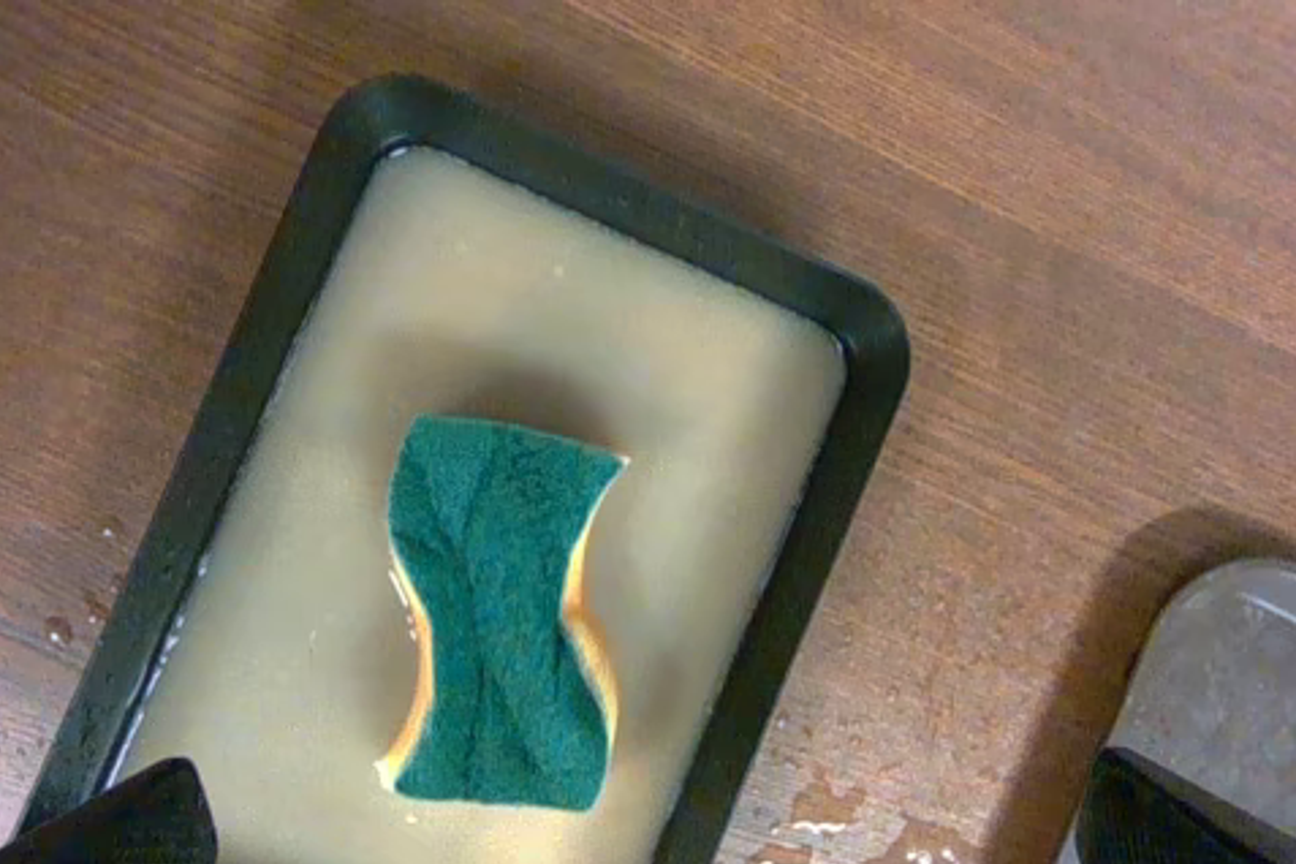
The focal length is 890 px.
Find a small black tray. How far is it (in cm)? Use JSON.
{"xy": [398, 112], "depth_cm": 26.8}
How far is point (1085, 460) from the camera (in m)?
0.33
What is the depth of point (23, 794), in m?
0.28
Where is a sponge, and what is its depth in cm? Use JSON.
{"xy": [501, 484], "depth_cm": 26.5}
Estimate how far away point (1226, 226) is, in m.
0.34
